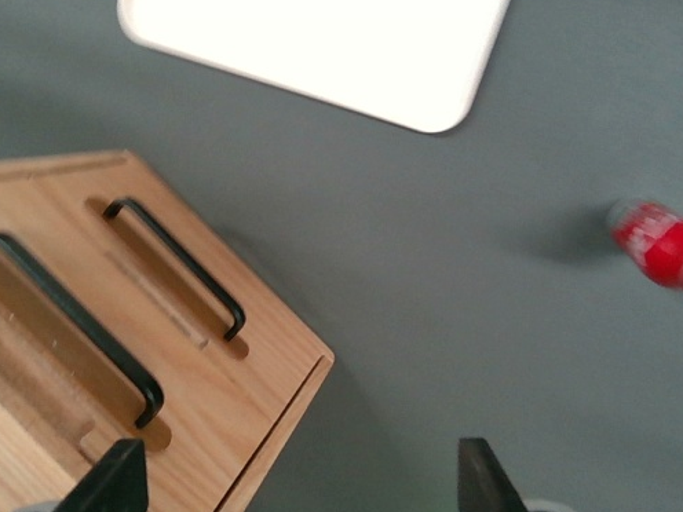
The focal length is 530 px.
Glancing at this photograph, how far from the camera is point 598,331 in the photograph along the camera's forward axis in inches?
21.25

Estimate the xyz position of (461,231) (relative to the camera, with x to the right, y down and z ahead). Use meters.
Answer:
(0.123, -0.024, 0.545)

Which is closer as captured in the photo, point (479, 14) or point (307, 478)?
point (479, 14)

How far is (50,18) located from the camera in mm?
586

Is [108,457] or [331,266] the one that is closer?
[108,457]

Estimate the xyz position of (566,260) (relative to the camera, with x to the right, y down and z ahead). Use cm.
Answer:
(22.2, 0.5, 52.8)

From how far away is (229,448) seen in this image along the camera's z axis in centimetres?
40.3

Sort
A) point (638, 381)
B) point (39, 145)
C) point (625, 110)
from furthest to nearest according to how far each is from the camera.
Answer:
1. point (39, 145)
2. point (638, 381)
3. point (625, 110)

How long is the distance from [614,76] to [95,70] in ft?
1.749

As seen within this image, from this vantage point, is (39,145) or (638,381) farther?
(39,145)

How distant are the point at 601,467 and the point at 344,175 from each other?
0.424m

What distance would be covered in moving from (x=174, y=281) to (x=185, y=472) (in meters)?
0.195

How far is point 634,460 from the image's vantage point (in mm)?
568

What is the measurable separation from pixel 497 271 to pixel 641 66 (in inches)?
8.76

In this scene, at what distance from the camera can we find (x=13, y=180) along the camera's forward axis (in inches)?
17.22

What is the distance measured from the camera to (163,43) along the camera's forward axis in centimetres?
56.0

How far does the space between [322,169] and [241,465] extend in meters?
0.305

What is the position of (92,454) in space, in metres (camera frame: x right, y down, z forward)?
(-0.153, 0.123, 0.319)

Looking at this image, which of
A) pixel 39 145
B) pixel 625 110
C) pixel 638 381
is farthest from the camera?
pixel 39 145

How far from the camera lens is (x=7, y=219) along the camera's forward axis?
405mm

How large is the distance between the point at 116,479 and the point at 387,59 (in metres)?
0.470

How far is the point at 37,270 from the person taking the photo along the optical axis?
1.144ft

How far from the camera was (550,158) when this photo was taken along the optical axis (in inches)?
19.90
